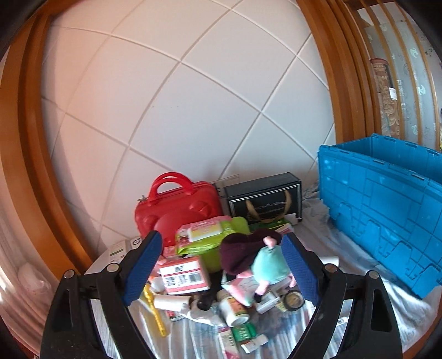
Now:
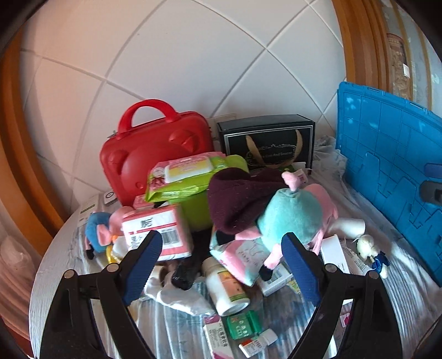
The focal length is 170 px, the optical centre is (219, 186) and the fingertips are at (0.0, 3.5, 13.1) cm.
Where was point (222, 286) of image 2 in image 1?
[230, 307]
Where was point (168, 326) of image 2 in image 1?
[193, 336]
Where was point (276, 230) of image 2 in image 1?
[261, 271]
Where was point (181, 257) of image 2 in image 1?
[203, 289]
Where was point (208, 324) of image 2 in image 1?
[221, 332]
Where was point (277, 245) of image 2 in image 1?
[263, 280]
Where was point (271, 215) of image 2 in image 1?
[258, 263]
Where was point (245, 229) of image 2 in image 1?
[243, 271]
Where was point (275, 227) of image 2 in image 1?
[260, 270]
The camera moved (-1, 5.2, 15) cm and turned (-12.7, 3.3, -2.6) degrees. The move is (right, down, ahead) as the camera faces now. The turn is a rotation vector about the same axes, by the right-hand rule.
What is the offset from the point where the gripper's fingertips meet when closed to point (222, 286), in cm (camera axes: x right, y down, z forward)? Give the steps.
Same point in image 1: (230, 307)
Lens distortion: too large to triangulate
Estimated depth ≈ 22.4 cm
Right of the camera ≈ 0.5 cm
Down from the camera ≈ 14.9 cm
Offset = (right, down, depth) - fingertips = (0.5, 14.9, 22.4) - (0.0, 3.5, 13.1) = (0.5, 11.4, 9.3) cm
Between the fingers? no
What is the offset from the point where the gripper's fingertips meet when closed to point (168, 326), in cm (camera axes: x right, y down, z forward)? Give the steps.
Same point in image 1: (193, 336)
Lens distortion: too large to triangulate
Estimated depth ≈ 20.6 cm
Right of the camera ≈ -8.8 cm
Down from the camera ≈ 23.7 cm
Offset = (right, down, depth) - fingertips = (-8.8, 23.7, 20.6) - (0.0, 3.5, 13.1) = (-8.8, 20.2, 7.5) cm
Between the fingers? no
